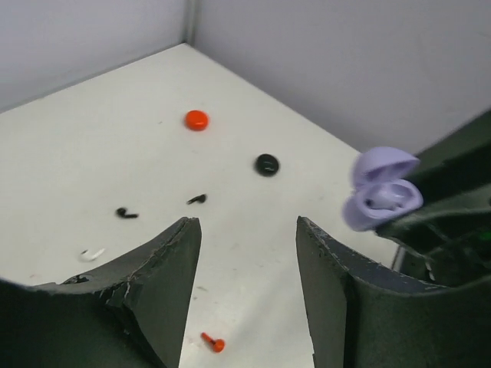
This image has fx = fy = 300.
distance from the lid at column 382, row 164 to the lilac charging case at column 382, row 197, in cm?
1.8 cm.
